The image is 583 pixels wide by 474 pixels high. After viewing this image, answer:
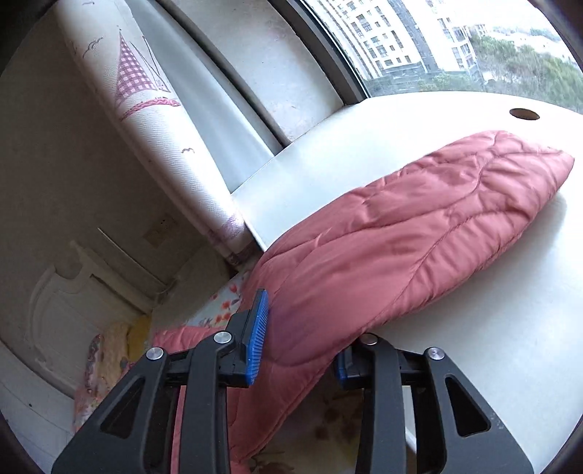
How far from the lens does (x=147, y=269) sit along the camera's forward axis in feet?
3.257

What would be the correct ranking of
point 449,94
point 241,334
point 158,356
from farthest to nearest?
point 449,94, point 241,334, point 158,356

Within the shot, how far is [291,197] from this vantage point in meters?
0.335

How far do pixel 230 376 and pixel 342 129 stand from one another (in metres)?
0.483

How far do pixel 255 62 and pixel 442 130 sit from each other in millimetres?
471

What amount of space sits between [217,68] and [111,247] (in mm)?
987

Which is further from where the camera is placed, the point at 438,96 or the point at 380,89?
the point at 380,89

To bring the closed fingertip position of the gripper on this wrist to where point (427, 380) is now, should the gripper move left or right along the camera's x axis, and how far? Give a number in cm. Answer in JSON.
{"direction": "right", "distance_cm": 4.6}

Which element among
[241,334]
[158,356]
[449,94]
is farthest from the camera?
[449,94]

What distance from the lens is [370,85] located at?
1.619 ft

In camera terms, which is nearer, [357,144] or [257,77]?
[357,144]

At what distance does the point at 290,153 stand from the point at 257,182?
0.106 m

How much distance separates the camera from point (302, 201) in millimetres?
310

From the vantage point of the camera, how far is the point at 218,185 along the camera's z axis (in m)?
0.350

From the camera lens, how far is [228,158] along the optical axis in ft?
1.688

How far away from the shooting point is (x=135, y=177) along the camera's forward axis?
83.0cm

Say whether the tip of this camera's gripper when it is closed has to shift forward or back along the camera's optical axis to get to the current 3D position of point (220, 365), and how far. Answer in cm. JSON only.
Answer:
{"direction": "back", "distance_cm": 6.0}

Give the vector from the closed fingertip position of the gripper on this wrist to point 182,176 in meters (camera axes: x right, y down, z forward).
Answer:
(-0.166, -0.135, 0.174)

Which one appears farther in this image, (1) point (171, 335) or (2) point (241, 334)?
(1) point (171, 335)

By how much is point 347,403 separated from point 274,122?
1.952ft

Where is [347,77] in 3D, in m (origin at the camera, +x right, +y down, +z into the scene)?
(0.152, -0.442, 0.478)

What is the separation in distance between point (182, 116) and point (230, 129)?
202 millimetres

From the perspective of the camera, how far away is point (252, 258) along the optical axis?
409 millimetres

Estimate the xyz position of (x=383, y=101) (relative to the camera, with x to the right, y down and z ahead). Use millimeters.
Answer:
(221, -337, 434)

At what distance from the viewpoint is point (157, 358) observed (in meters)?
0.064

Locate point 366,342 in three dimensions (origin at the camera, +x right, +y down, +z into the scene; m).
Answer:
(0.029, 0.039, 0.078)

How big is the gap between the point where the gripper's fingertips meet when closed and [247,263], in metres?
0.295
